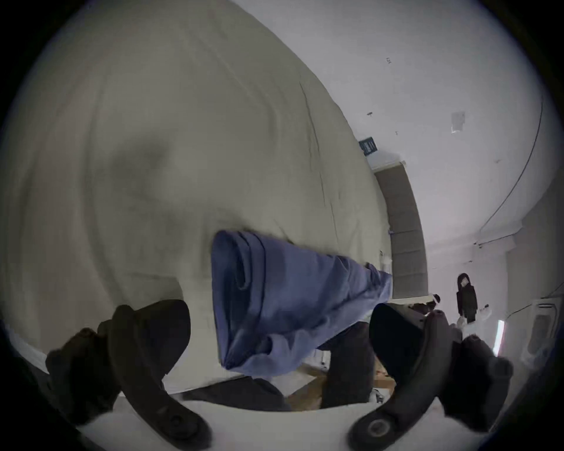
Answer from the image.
How far is it from pixel 311,119 over to pixel 289,193 (inches)? Round it.
Answer: Approx. 10 in
How far is it from pixel 413,144 over to pixel 199,296 (inches)? Round it.
Answer: Approx. 67 in
How far is it from pixel 256,119 over to pixel 383,254 (inches)? Round it.
Answer: Approx. 38 in
For pixel 256,119 and pixel 413,144, which is farther from the camera?
Answer: Pixel 413,144
Is pixel 289,193 less than 10 in from the camera? Return a boolean.
Answer: True
Of the two, pixel 199,296 and pixel 311,119, which is closest to the camera?
Answer: Pixel 199,296
What distance is pixel 383,254 from the camera at (inches)? Round it.
Answer: Approx. 34 in
